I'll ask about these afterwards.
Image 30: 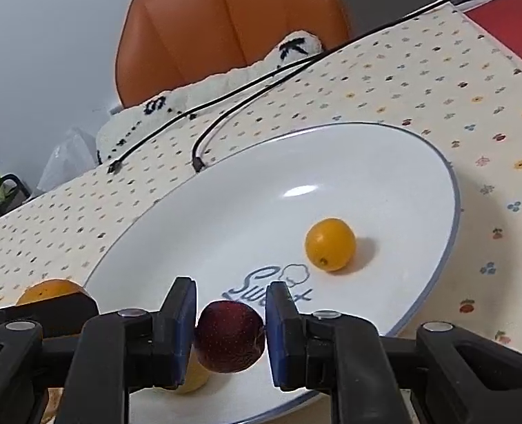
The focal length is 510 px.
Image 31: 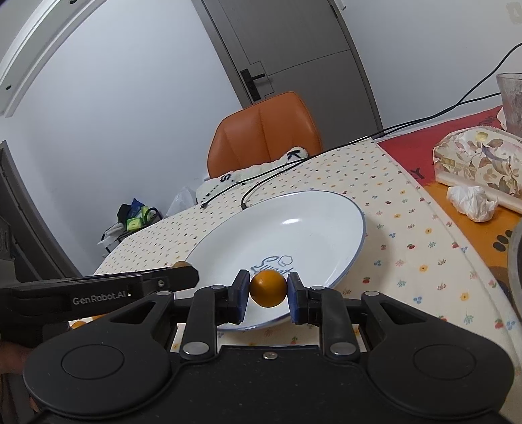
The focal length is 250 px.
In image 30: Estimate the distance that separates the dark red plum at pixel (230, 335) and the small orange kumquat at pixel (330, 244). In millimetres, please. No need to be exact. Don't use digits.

one hundred twenty-five millimetres

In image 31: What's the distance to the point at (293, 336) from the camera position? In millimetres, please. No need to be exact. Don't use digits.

one hundred eighty-three millimetres

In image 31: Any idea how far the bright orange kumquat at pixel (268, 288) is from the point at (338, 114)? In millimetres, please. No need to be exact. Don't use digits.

one thousand seven hundred two millimetres

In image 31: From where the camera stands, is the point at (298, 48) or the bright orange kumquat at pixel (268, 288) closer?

the bright orange kumquat at pixel (268, 288)

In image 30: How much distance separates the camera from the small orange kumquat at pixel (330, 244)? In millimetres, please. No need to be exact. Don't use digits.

two hundred forty-two millimetres

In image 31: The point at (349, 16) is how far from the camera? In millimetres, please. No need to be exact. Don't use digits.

one thousand one hundred twenty-two millimetres

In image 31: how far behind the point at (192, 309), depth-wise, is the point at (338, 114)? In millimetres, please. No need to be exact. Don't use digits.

one thousand five hundred one millimetres

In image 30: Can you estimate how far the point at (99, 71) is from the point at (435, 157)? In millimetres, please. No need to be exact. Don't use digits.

one thousand seven hundred two millimetres

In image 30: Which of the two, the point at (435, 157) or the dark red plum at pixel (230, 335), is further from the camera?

the point at (435, 157)

